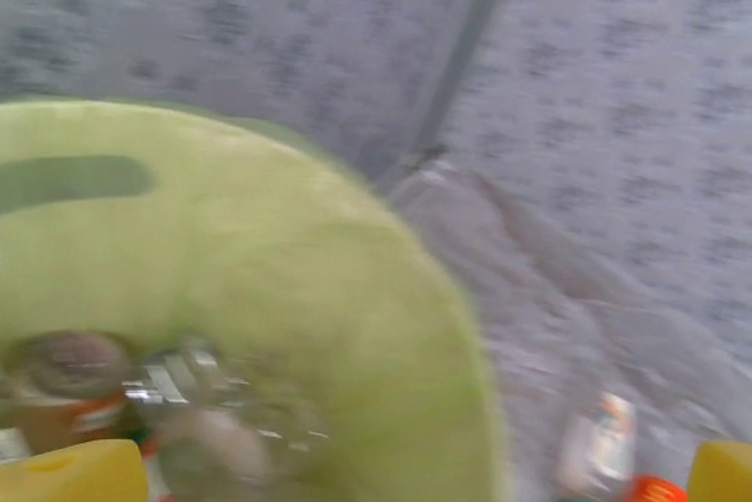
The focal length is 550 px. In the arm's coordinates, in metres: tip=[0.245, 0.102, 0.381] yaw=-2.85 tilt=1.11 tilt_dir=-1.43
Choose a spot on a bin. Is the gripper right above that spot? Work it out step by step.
Bin: pixel (304, 251)
Going straight down, the gripper lands: below the image
Error right in the image ≈ -0.020 m
Error up in the image ≈ 0.132 m
Image right, in the arm's axes = (cos(yaw), sin(yaw)) = (cos(-2.85), sin(-2.85)) = (-0.958, -0.287)
Image up, in the arm's axes = (-sin(yaw), cos(yaw)) = (0.287, -0.958)
Move = error right · image right + error up · image up = -0.020 · (-0.958, -0.287) + 0.132 · (0.287, -0.958) = (0.057, -0.121) m
Goal = tip + move = (0.245, 0.102) + (0.057, -0.121) = (0.302, -0.019) m
Length of the move = √(0.057² + (-0.121)²) = 0.134 m
Lined up (within 0.02 m)? 0.134 ≥ 0.02, so no
